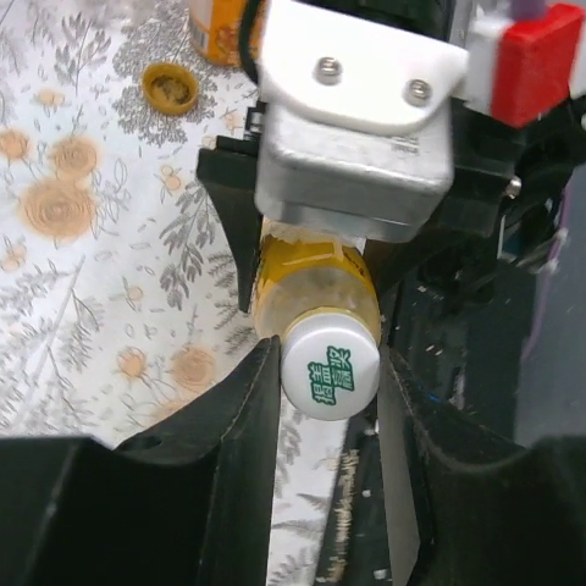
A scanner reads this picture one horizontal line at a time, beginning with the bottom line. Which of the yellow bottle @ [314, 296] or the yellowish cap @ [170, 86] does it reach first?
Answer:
The yellow bottle
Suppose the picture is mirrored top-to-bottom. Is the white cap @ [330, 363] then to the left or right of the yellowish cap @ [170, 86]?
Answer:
Right
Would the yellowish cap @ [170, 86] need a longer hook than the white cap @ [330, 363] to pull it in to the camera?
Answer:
Yes
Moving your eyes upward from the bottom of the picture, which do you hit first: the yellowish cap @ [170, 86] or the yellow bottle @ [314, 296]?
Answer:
The yellow bottle
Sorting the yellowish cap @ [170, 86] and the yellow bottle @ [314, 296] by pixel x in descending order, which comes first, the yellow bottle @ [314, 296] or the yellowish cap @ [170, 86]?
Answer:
The yellow bottle
